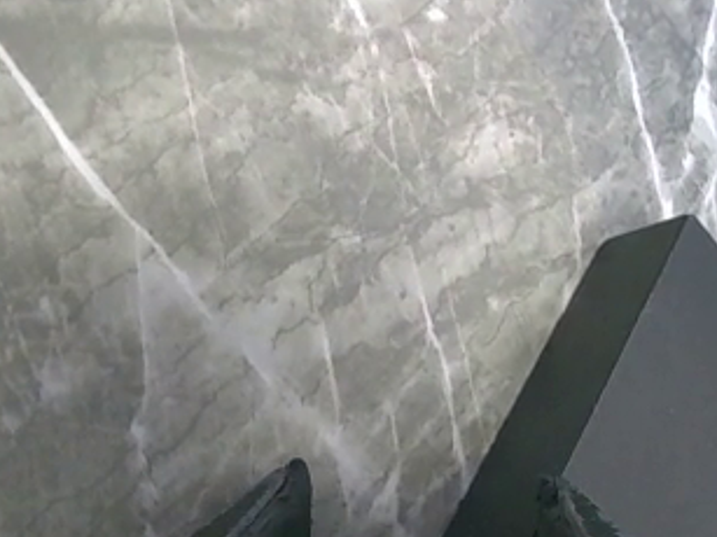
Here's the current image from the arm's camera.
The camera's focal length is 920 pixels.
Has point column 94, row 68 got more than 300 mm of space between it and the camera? No
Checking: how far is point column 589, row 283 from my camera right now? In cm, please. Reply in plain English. Point column 589, row 283 appears at a camera distance of 19 cm.
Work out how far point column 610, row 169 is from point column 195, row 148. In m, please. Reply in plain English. The real-world distance between point column 610, row 169 and point column 195, row 148 is approximately 0.10 m.
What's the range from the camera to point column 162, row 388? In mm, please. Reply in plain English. Point column 162, row 388 sits 146 mm from the camera.
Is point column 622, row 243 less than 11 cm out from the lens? No
